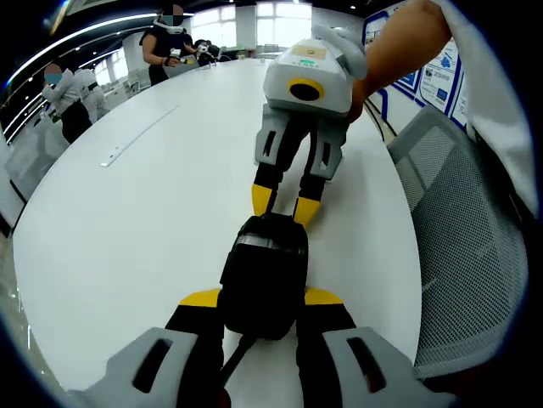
camera to the thin strip at pixel column 128, row 144 longer than camera to the point at column 120, row 271? Answer yes or no.
yes
Could you estimate how far the point at column 378, row 107 is from the camera?
247.7 cm
What's the distance to the point at column 336, row 99 from the camera position?
10.9 cm
Find the real distance, not the image one, between the point at column 233, row 149 and the thin strip at pixel column 128, row 144.
28.9 cm
What's the distance from my viewpoint to the point at column 396, row 300?
14.1 cm
camera distance: the point at column 138, row 133 less than the point at column 233, row 149? Answer yes or no.
no
